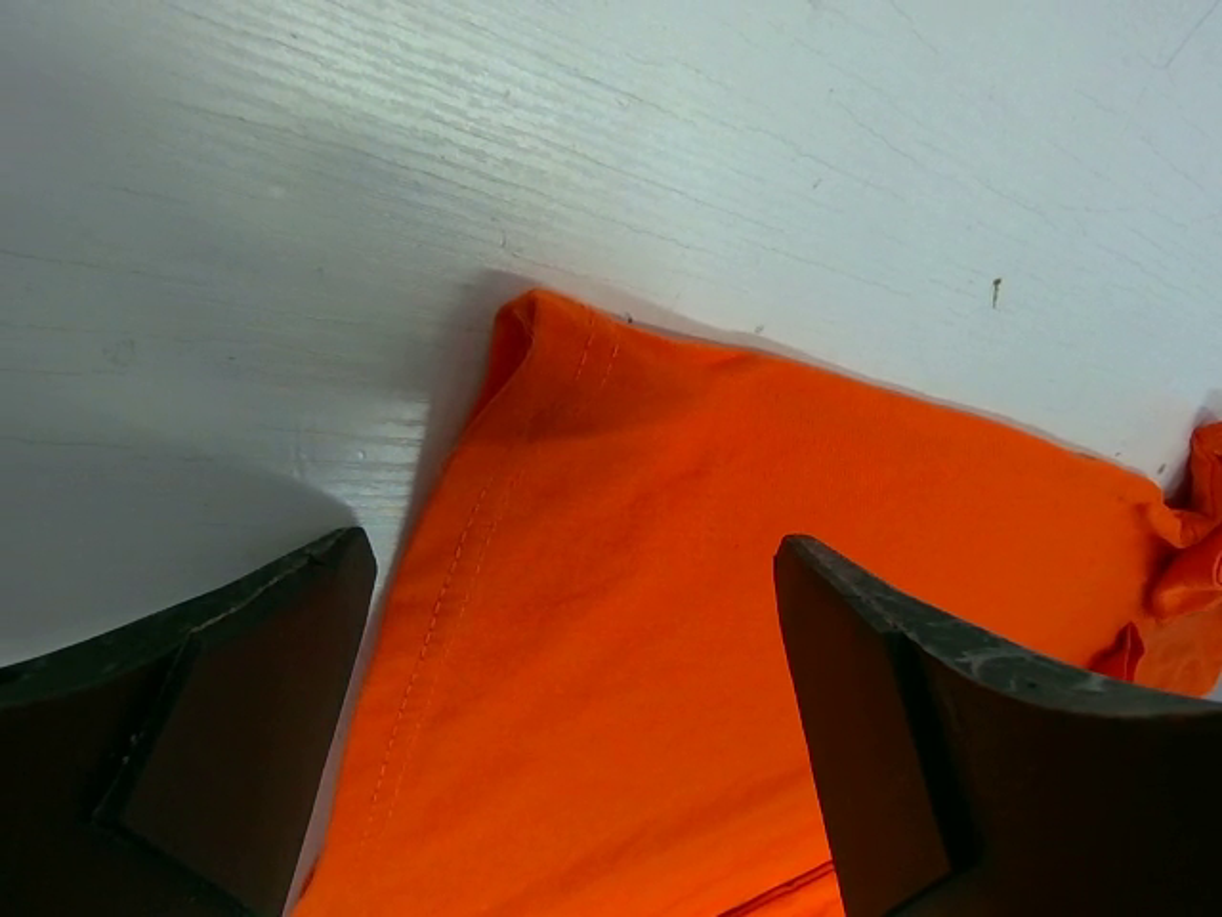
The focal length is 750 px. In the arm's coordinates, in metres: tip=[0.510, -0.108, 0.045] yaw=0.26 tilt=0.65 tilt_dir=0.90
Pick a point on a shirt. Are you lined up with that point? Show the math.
Shirt: at (631, 631)
Spot straight below the gripper: (525, 504)
Offset right in the image: about 0.029 m
Offset up in the image: about -0.051 m
Image right, in the arm's axes = (cos(yaw), sin(yaw)) = (cos(0.26), sin(0.26)) = (0.966, 0.257)
Image up, in the arm's axes = (-sin(yaw), cos(yaw)) = (-0.257, 0.966)
Move = offset right * image right + offset up * image up = 0.029 * (0.966, 0.257) + (-0.051) * (-0.257, 0.966) = (0.041, -0.042) m
New position = tip + move = (0.510, -0.108) + (0.041, -0.042) = (0.551, -0.150) m
Length of the move = sqrt(0.041^2 + (-0.042)^2) = 0.059 m
Lined up (within 0.02 m)? 0.059 >= 0.02, so no
